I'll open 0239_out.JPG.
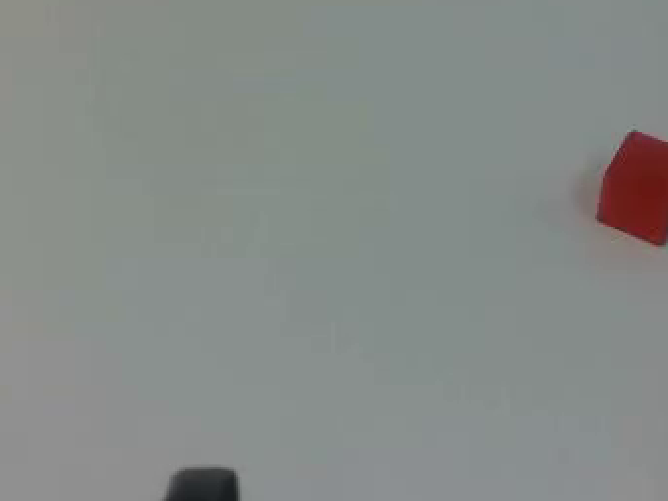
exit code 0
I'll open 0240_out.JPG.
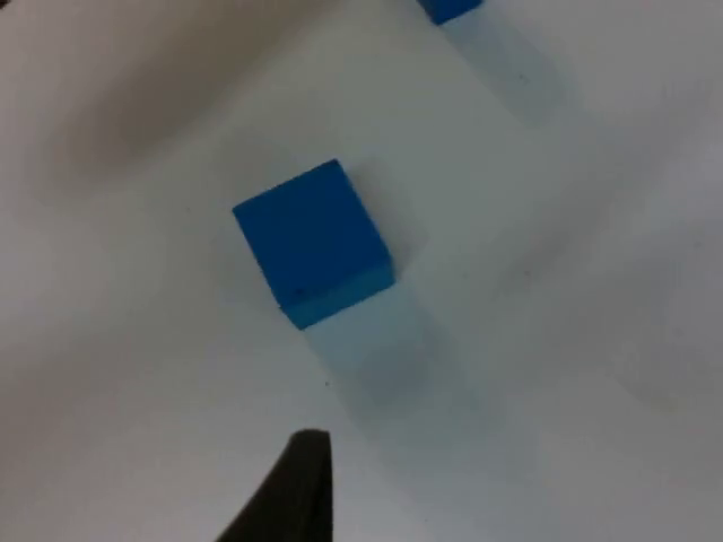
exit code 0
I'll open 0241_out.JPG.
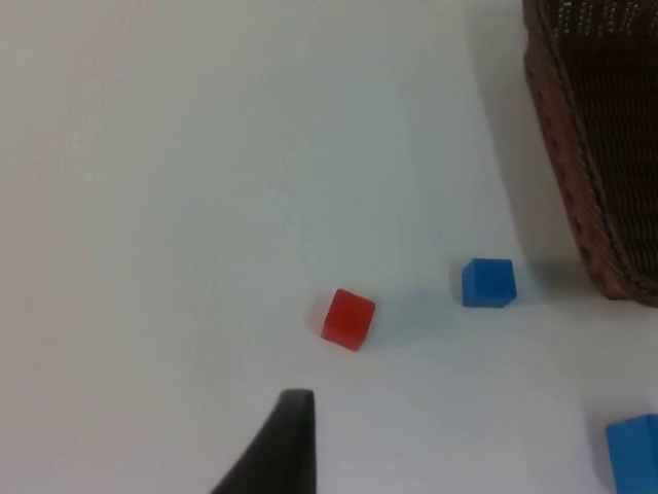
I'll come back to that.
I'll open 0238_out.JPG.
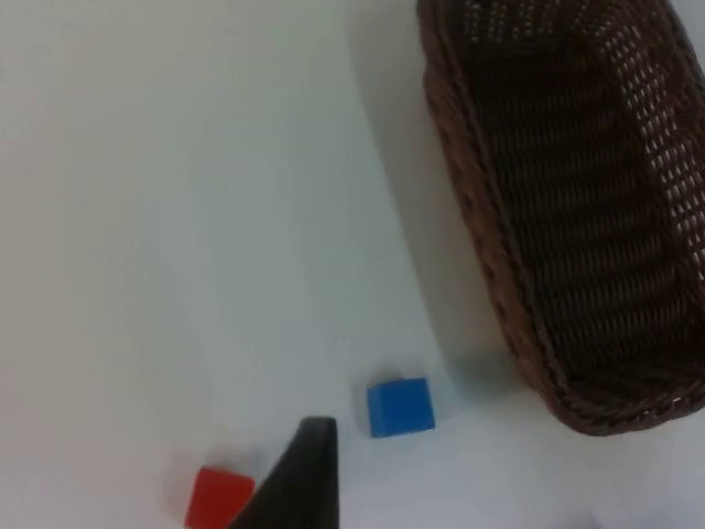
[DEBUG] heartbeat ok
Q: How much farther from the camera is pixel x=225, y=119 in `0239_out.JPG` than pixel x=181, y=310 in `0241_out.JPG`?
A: 11.4 centimeters
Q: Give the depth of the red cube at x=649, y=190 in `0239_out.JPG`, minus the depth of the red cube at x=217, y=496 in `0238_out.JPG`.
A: 15.4 centimeters
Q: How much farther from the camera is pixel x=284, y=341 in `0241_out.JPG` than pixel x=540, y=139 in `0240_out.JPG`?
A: 10.7 centimeters
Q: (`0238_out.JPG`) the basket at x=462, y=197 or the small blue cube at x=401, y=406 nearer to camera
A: The small blue cube
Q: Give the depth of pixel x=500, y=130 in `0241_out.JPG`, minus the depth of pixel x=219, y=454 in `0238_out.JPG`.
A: 17.5 centimeters
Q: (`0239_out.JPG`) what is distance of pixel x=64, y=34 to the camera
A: About 59.3 centimeters
